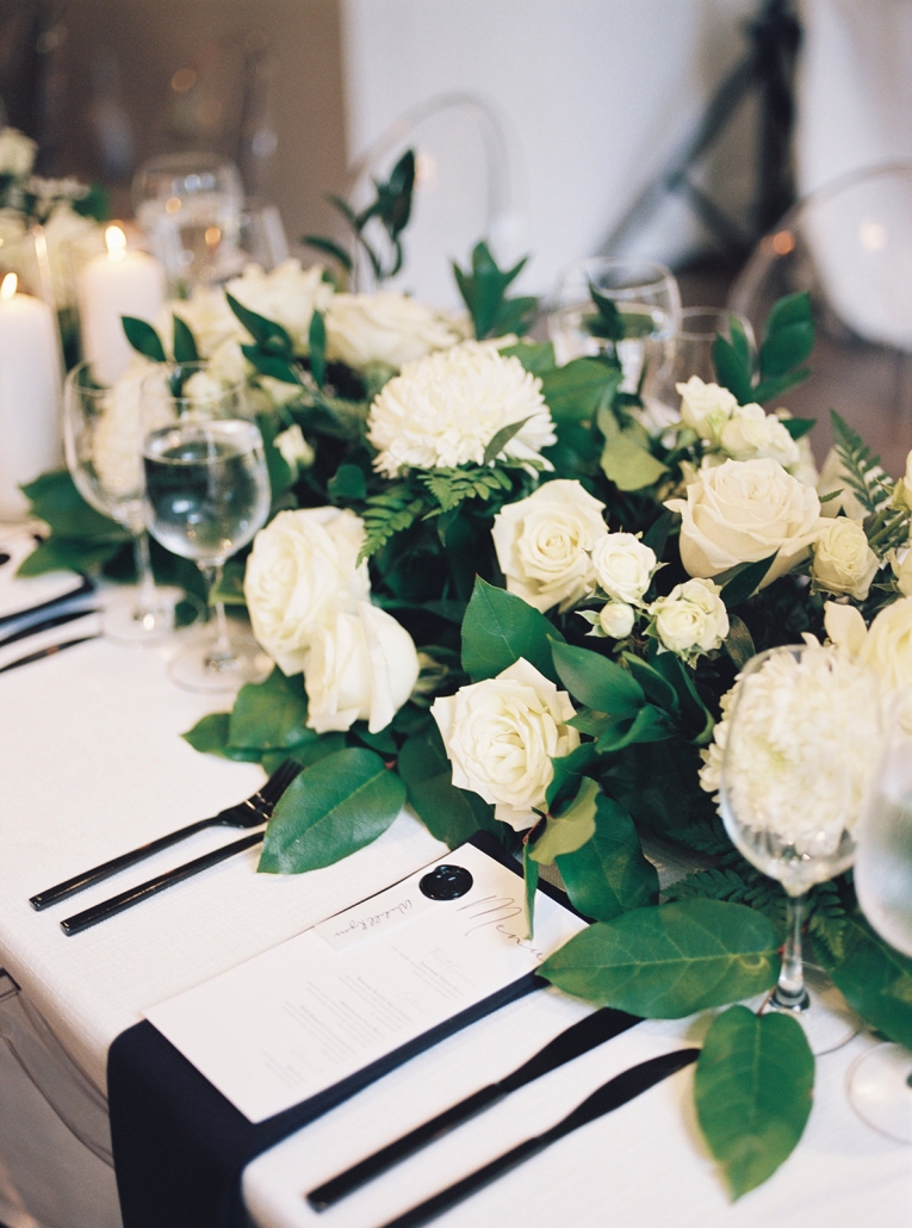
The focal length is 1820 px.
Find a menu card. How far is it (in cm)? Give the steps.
Location: (364, 981)
Endpoints: (194, 1062), (547, 897)
Apparent size = √((547 − 194)² + (1062 − 897)²) = 390 px
True size ≈ 19.3 cm
Depth = focal length × true size / apparent size = 1820 × 19.3 / 390 = 90.1 cm
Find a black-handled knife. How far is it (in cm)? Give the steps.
Location: (477, 1103)
Endpoints: (312, 1203), (633, 1015)
Apparent size = √((633 − 312)² + (1203 − 1015)²) = 372 px
True size ≈ 17.1 cm
Depth = focal length × true size / apparent size = 1820 × 17.1 / 372 = 83.7 cm
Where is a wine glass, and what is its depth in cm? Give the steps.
Location: (800, 794)
Endpoints: (796, 647), (819, 1053)
Apparent size = √((819 − 796)² + (1053 − 647)²) = 407 px
True size ≈ 18.0 cm
Depth = focal length × true size / apparent size = 1820 × 18.0 / 407 = 80.5 cm
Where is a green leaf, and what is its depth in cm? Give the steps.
Location: (669, 959)
Endpoints: (541, 972), (777, 947)
Apparent size = √((777 − 541)² + (972 − 947)²) = 237 px
True size ≈ 11.4 cm
Depth = focal length × true size / apparent size = 1820 × 11.4 / 237 = 87.5 cm
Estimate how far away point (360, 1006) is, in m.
0.886
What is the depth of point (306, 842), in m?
0.995
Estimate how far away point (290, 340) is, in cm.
130.8
